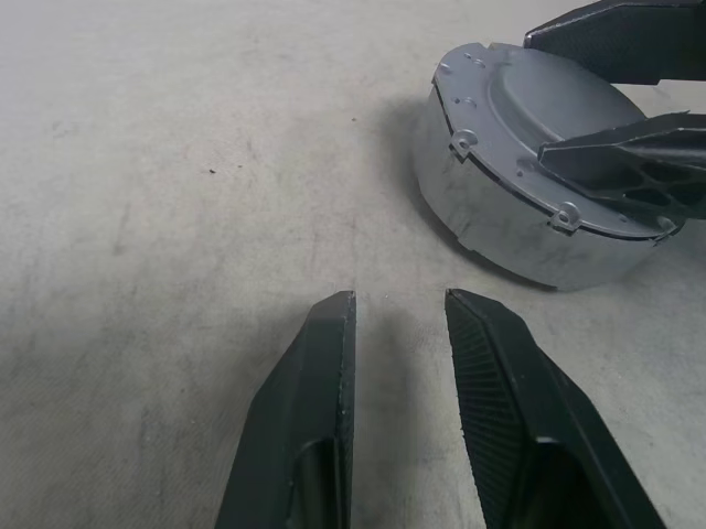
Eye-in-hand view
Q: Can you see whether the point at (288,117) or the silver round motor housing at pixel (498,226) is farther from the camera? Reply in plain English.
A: Ranking the point at (288,117) and the silver round motor housing at pixel (498,226) by depth, the farther comes out as the point at (288,117).
